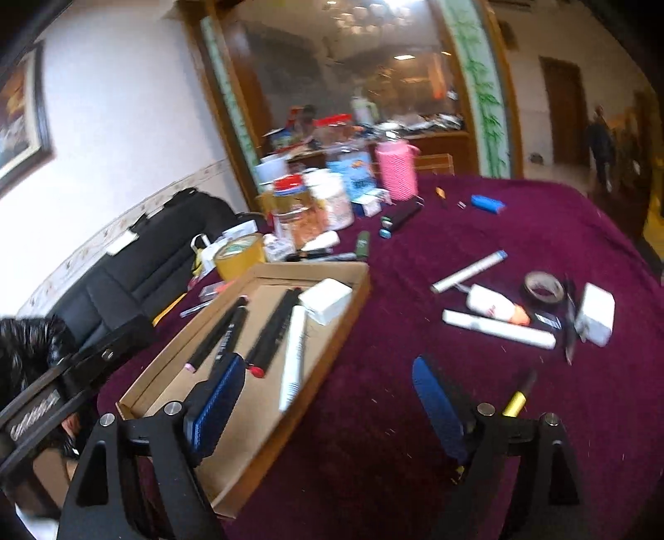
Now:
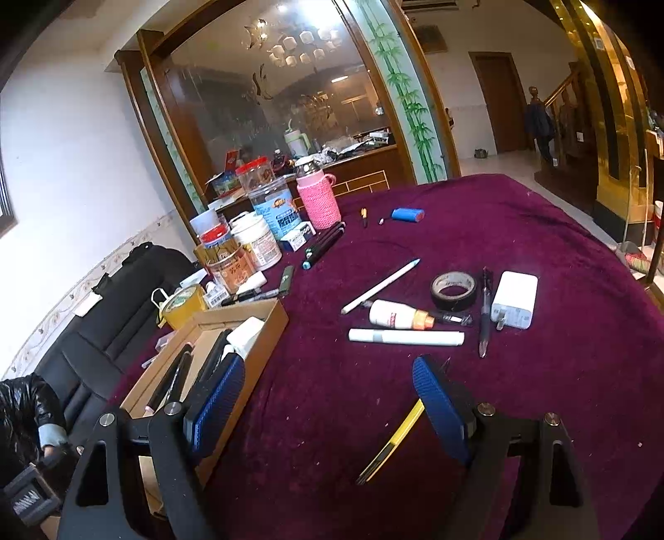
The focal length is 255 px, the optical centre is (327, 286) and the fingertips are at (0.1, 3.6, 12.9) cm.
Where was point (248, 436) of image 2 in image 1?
[322, 417]
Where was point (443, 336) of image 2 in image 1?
[537, 335]
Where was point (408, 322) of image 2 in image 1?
[508, 314]
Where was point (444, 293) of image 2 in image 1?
[538, 293]
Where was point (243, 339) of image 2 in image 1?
[323, 303]
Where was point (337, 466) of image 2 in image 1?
[427, 459]
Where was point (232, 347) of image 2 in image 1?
[305, 309]
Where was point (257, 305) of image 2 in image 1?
[340, 266]
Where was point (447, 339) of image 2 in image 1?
[541, 340]
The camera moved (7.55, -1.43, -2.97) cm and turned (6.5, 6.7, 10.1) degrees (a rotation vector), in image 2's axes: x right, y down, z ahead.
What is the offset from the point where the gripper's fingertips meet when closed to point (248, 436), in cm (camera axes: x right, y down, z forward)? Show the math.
In image 1: (322, 417)
Lens distortion: too large to triangulate
Estimated depth: about 21.6 cm
Right of the camera: about -8.0 cm
Down from the camera: about 15.1 cm
From the fingertips = (right, down, depth) - fingertips = (-8.0, 15.1, 21.6) - (0.1, 3.6, 12.9) = (-8.1, 11.5, 8.7) cm
Would closing now pinch that exact spot? no
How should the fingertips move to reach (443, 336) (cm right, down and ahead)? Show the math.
In image 1: (537, 335)
Lens distortion: too large to triangulate
Estimated depth: about 23.2 cm
Right of the camera: about 11.5 cm
Down from the camera: about 4.9 cm
From the fingertips = (right, down, depth) - fingertips = (11.5, 4.9, 23.2) - (0.1, 3.6, 12.9) = (11.4, 1.3, 10.3) cm
Would closing now pinch that exact spot? no
